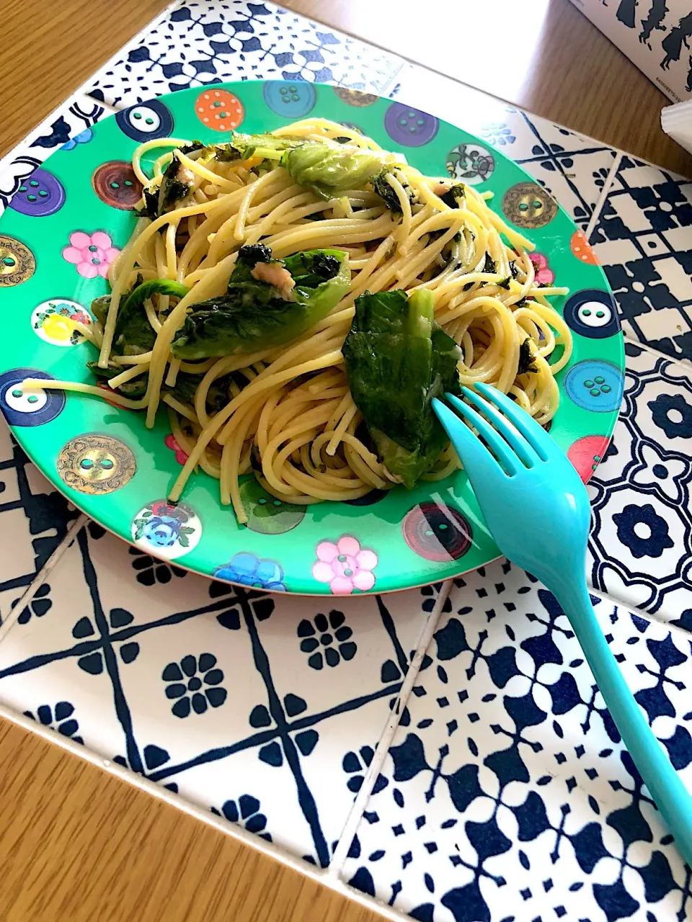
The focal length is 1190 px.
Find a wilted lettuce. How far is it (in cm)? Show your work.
Position in the image: (401, 378)
Edges: (391, 292), (411, 485)
Size in pixels = √((411 - 391)² + (485 - 292)²) = 194 px
True size ≈ 6.0 cm
Distance = focal length · true size / size in pixels = 1190 · 6.0 / 194 = 36.8 cm
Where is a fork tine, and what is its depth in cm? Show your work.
Position in the image: (468, 446)
Edges: (432, 397), (493, 480)
Size in pixels = √((493 - 432)² + (480 - 397)²) = 103 px
True size ≈ 3.0 cm
Distance = focal length · true size / size in pixels = 1190 · 3.0 / 103 = 34.7 cm
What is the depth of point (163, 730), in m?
0.337
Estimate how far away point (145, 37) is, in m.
0.507
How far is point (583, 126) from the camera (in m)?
0.517
